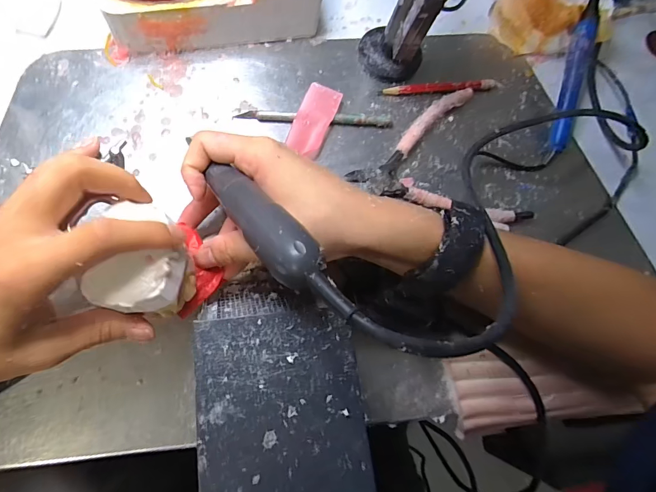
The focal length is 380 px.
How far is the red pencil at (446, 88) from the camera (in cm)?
34.9
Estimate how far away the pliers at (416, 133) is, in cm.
32.3
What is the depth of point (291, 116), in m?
0.33
